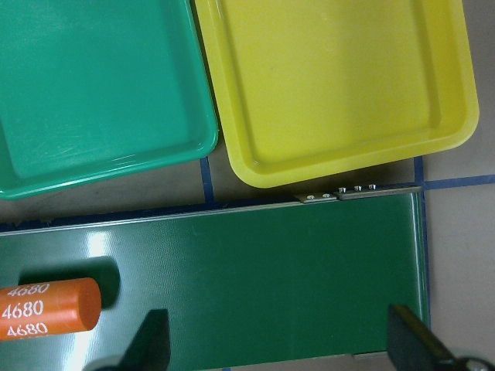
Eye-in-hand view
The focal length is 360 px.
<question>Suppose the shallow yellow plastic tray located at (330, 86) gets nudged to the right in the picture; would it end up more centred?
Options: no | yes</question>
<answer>no</answer>
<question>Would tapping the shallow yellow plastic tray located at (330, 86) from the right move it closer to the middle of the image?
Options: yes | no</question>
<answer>yes</answer>
